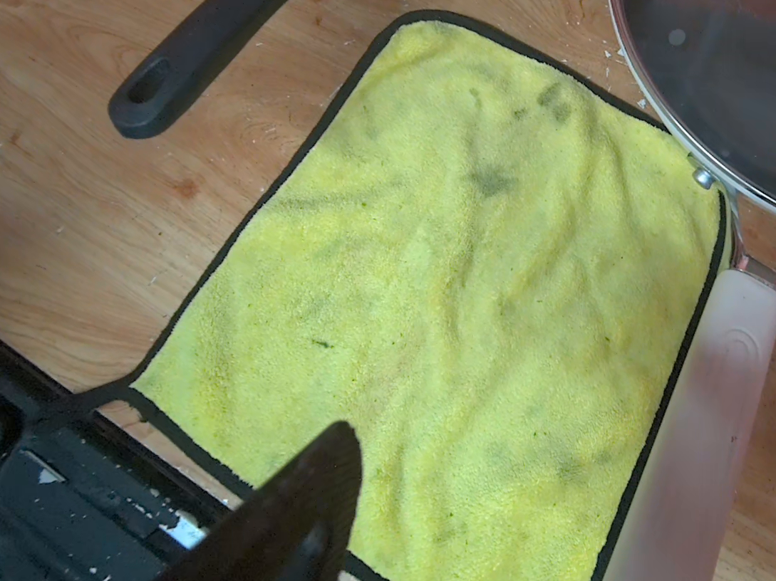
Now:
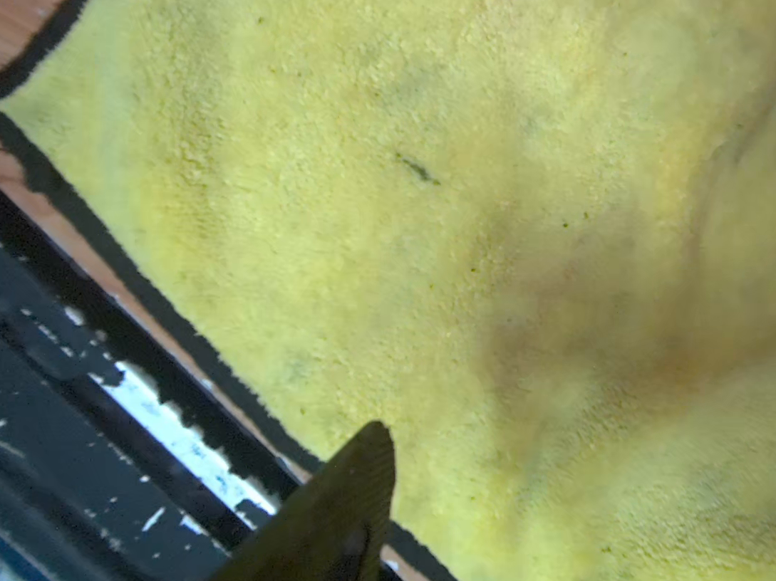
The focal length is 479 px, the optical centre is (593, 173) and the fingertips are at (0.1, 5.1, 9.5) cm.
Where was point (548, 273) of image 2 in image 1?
[390, 369]
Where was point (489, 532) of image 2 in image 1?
[380, 522]
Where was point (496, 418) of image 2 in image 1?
[374, 451]
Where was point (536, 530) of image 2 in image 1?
[408, 515]
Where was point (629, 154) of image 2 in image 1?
[415, 301]
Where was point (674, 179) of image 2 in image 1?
[433, 302]
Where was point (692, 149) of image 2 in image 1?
[437, 286]
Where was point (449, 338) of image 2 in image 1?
[346, 420]
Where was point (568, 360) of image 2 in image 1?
[406, 409]
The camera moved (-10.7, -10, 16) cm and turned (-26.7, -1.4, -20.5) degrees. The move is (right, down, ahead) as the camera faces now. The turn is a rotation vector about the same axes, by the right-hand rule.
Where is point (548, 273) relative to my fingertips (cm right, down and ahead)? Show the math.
Same point in image 1: (390, 369)
Lens distortion: small, but non-square pixels can throw off triangulation
Depth ~ 13.3 cm
Right of the camera ~ -1.2 cm
Down from the camera ~ 2.6 cm
From the fingertips = (right, down, depth) - fingertips = (-1.2, 2.6, 13.3) - (0.1, 5.1, 9.5) = (-1.3, -2.5, 3.8) cm
Between the fingers? no
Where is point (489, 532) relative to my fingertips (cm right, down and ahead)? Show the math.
Same point in image 1: (380, 522)
Lens distortion: small
With the camera's turn undone = (380, 522) rotated by (26.7, 1.4, 20.5) degrees = (370, 180)
Shift in y = 180 - 532 = -352 px
Pixels from centre = 180 - 173 = 7 px
Depth = (focal length * move down - pixels from centre * move ahead) / shift = (479 * (-10) - 7 * 16) / (-352) = (-4790 - 112) / (-352) = -4902 / (-352) = 13.9 cm
Right of the camera ~ -3.0 cm
Down from the camera ~ 9.8 cm
From the fingertips = (right, down, depth) - fingertips = (-3.0, 9.8, 13.9) - (0.1, 5.1, 9.5) = (-3.1, 4.7, 4.4) cm
Between the fingers? no
